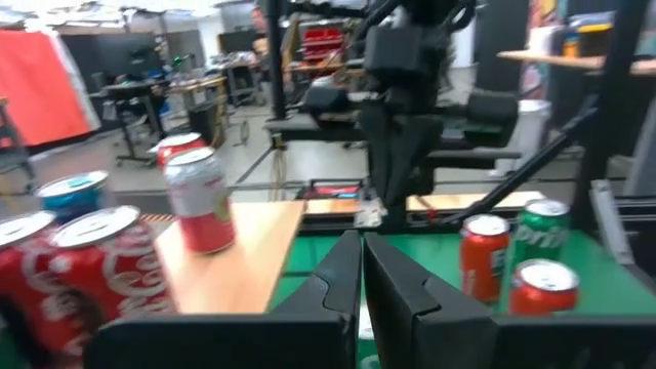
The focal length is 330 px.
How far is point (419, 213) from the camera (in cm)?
71.5
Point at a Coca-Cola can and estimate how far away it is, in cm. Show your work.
Position in the image: (199, 200)
Edges: (188, 151), (211, 252)
Apparent size = sqrt((211 - 188)^2 + (252 - 151)^2) = 104 px
Actual size: about 12.5 cm
Distance = focal length * actual size / apparent size = 330 * 12.5 / 104 = 39.7 cm
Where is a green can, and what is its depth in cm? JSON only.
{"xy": [543, 220], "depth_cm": 48.0}
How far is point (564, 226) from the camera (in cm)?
48.0
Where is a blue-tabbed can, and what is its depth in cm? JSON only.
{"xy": [76, 195], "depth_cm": 28.3}
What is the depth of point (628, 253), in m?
0.55
